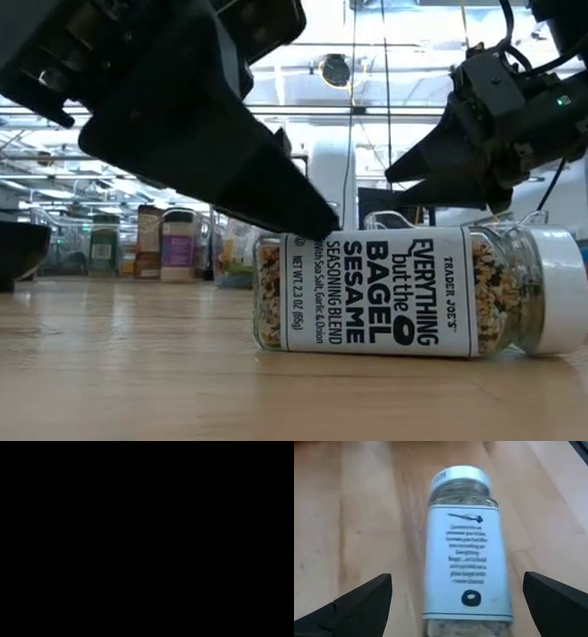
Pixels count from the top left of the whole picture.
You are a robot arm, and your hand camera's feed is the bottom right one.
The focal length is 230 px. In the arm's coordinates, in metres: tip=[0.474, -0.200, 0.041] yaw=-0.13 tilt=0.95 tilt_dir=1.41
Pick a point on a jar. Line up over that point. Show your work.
Jar: at (468, 562)
Where the gripper would land: (455, 579)
Gap right in the picture ≈ 0.006 m
Gap up in the picture ≈ 0.009 m
Picture right, in the arm's axes = (cos(yaw), sin(yaw)) = (cos(-0.13), sin(-0.13)) = (0.992, -0.130)
Picture up, in the arm's axes = (-sin(yaw), cos(yaw)) = (0.130, 0.992)
Move = gap right × picture right + gap up × picture up = 0.006 × (0.992, -0.130) + 0.009 × (0.130, 0.992) = (0.007, 0.008) m
New position = tip + move = (0.474, -0.200) + (0.007, 0.008) = (0.481, -0.192) m
Distance to move = √(0.007² + 0.008²) = 0.011 m
Lined up before moving (within 0.02 m)? 0.011 < 0.02, so yes
